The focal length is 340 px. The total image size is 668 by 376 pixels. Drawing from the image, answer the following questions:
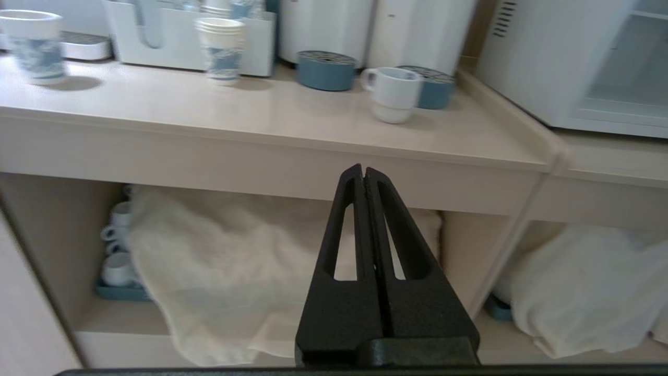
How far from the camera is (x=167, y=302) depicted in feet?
2.350

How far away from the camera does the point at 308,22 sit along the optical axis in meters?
0.695

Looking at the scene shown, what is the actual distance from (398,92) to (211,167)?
30.2 centimetres

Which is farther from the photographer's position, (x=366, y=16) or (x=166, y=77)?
(x=366, y=16)

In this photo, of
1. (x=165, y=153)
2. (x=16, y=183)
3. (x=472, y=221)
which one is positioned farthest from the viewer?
(x=472, y=221)

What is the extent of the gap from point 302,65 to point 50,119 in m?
0.404

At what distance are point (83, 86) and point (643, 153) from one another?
945 mm

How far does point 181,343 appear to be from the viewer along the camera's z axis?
0.714 m

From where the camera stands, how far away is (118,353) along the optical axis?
0.744 meters

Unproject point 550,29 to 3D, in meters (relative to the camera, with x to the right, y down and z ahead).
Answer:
(0.402, -0.300, 0.637)

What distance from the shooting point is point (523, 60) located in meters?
0.708

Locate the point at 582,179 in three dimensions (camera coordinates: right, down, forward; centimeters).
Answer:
(38.1, -1.6, 52.6)

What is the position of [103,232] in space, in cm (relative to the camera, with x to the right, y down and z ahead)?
(-52.4, 9.7, 76.6)

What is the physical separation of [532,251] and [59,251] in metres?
0.980

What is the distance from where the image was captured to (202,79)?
61.9 centimetres

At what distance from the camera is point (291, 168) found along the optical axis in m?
0.499

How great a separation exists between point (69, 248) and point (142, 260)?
0.430ft

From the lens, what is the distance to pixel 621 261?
30.52 inches

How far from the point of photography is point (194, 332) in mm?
724

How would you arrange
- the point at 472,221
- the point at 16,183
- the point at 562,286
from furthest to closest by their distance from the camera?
the point at 562,286
the point at 472,221
the point at 16,183

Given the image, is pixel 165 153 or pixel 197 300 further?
pixel 197 300

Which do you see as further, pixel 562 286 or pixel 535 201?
pixel 562 286

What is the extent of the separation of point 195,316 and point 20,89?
0.506 meters
